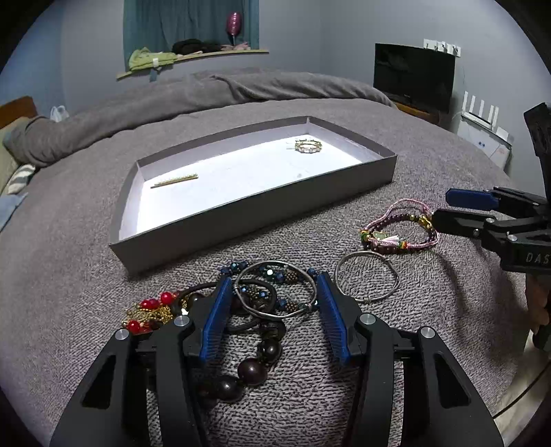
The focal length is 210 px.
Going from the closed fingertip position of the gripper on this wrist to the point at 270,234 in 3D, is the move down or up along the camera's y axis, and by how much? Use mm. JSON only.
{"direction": "up", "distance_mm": 30}

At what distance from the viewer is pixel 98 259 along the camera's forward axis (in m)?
0.153

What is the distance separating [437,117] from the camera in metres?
1.026

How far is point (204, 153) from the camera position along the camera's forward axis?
29.0cm

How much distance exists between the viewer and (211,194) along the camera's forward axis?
0.225 metres

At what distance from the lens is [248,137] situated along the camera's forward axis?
1.011 ft

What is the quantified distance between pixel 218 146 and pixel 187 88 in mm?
533

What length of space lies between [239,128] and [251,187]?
0.422 feet

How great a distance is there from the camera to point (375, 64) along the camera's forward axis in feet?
4.015

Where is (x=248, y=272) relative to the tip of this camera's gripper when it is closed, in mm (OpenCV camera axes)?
(-18, -4, 12)

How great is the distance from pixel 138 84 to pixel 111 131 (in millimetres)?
1582

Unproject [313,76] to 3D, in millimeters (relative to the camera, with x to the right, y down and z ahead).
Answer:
(157, -627, 705)

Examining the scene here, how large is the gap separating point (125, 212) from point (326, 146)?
28.4 centimetres

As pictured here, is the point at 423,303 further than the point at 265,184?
No

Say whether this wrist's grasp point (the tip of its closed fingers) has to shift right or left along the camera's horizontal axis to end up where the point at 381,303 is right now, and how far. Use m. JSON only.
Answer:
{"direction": "right", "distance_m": 0.066}

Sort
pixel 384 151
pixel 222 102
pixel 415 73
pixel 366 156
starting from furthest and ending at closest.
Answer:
pixel 415 73 > pixel 222 102 > pixel 366 156 > pixel 384 151

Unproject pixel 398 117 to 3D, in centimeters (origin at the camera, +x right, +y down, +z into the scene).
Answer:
(41.1, -37.1, 55.4)

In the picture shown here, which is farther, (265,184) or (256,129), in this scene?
(256,129)

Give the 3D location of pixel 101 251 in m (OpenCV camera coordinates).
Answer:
(-0.177, 0.024, 0.161)

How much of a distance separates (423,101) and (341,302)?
5.420 feet

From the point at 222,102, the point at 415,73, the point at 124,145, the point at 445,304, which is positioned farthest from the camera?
the point at 415,73

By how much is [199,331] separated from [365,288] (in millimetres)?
103

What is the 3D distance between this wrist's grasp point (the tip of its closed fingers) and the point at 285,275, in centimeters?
1.0

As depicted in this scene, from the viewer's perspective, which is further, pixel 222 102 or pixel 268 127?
pixel 222 102

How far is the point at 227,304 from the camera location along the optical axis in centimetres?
10.1

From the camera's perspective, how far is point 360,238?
16.1 centimetres

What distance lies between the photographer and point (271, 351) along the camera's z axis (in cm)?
9.1
